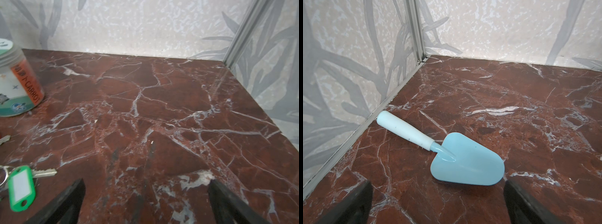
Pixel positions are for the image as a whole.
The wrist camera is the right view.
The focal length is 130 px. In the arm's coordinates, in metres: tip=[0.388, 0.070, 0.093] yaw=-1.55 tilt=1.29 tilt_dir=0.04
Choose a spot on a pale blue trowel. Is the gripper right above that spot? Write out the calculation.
Pale blue trowel: pixel (467, 164)
Spot straight below the gripper: (443, 218)
Gap right in the image ≈ 0.035 m
Gap up in the image ≈ 0.051 m
Image right, in the arm's axes = (cos(yaw), sin(yaw)) = (cos(-1.55), sin(-1.55)) = (0.021, -1.000)
Image up, in the arm's axes = (-sin(yaw), cos(yaw)) = (1.000, 0.021)
Move = gap right × image right + gap up × image up = 0.035 × (0.021, -1.000) + 0.051 × (1.000, 0.021) = (0.052, -0.034) m
Goal = tip + move = (0.388, 0.070) + (0.052, -0.034) = (0.440, 0.036) m
Length of the move = √(0.052² + (-0.034)²) = 0.062 m
Lined up (within 0.02 m)? 0.062 ≥ 0.02, so no
